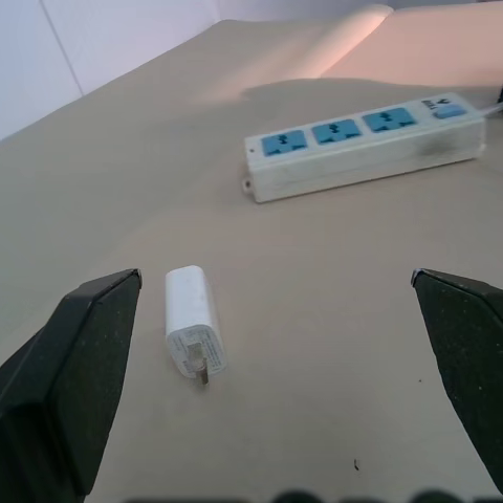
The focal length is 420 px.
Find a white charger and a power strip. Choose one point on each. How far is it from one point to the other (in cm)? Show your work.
White charger: at (193, 334), depth ≈ 20.8 cm
Power strip: at (415, 135), depth ≈ 30.5 cm
Gap across the image ≈ 20.1 cm
Depth gap = 30.5 - 20.8 = 9.7 cm
Distance = sqrt(gap across the image^2 + depth gap^2) = sqrt(20.1^2 + 9.7^2) = 22.3 cm
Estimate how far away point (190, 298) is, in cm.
22.1
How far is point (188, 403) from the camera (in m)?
0.21
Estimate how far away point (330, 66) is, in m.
0.56
